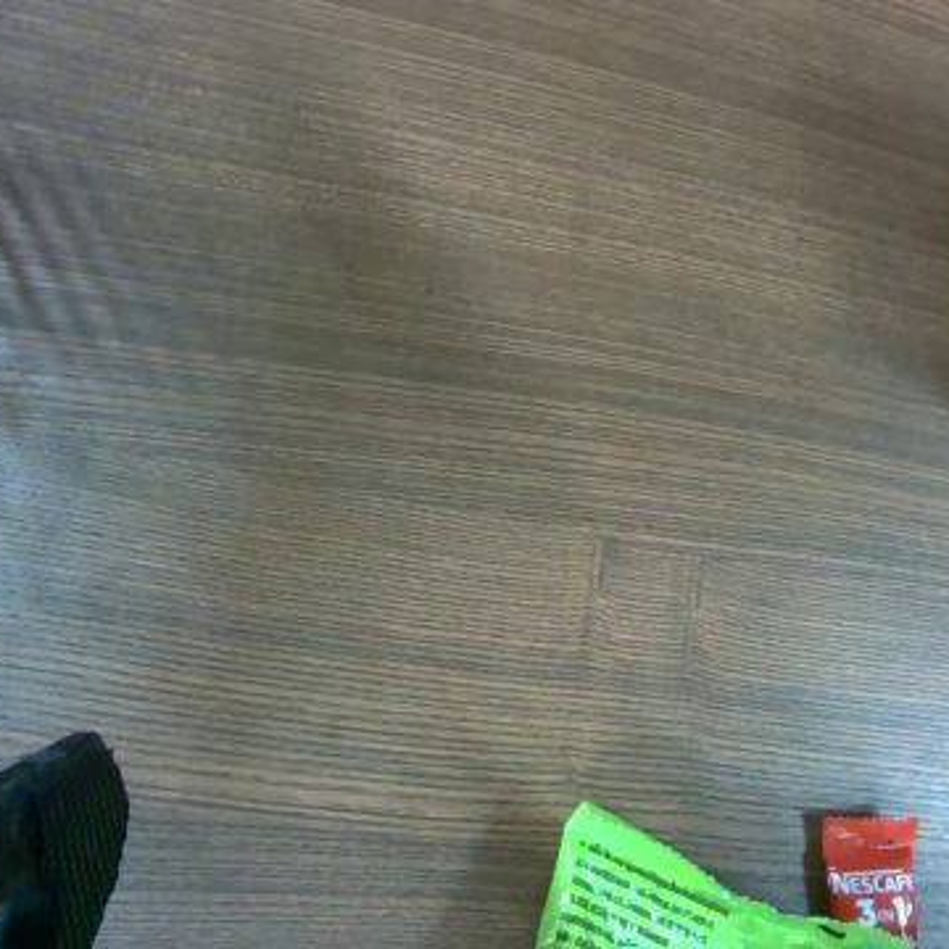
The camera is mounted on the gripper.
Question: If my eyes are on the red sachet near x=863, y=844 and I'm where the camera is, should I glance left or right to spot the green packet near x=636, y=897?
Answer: left

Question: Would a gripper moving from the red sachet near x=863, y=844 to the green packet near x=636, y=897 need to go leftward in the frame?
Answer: yes

